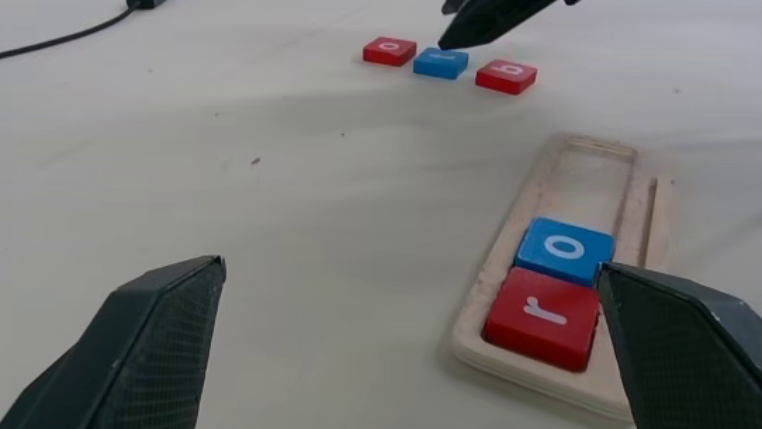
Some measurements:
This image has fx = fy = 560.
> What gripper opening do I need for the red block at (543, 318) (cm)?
My estimate is 3.0 centimeters.
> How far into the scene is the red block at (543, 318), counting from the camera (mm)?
That's 170 millimeters.
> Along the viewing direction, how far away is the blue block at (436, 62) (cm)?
Around 35.8 centimeters.
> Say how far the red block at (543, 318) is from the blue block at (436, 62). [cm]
That's roughly 23.5 centimeters.
